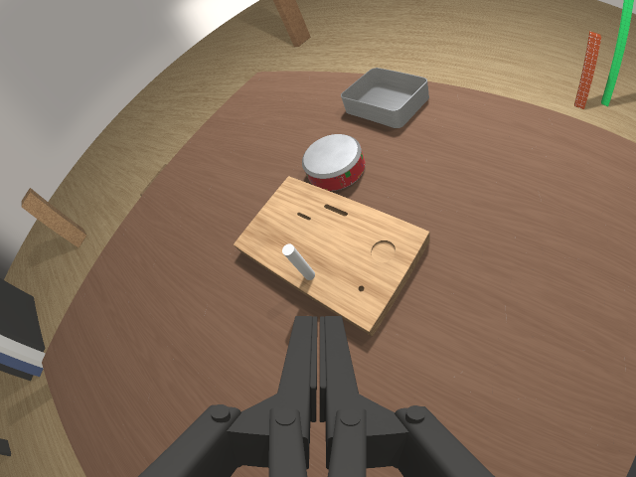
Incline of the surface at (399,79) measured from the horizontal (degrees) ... 90
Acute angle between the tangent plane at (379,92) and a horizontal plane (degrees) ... 0
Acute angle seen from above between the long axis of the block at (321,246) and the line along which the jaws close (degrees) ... 37
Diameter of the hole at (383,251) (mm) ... 27
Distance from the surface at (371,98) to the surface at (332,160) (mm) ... 190
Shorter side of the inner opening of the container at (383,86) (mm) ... 102
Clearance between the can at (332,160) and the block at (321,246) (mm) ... 6
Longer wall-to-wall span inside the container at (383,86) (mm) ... 114
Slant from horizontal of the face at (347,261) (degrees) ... 0
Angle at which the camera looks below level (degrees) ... 54
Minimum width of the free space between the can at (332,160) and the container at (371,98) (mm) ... 70
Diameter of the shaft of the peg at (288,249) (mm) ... 12
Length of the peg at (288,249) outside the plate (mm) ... 61
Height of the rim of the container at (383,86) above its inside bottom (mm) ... 33
